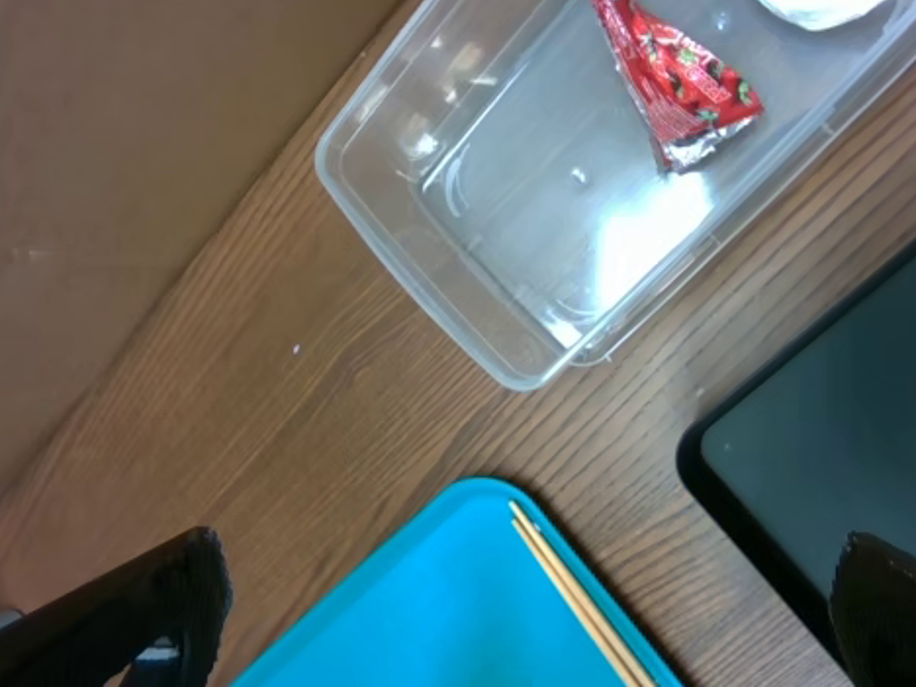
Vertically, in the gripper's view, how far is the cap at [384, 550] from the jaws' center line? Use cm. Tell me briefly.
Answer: The camera can't see the cap from here.
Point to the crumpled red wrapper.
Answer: [676, 79]
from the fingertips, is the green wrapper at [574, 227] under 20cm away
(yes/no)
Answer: I'd need a view that shows the green wrapper, and this one doesn't.
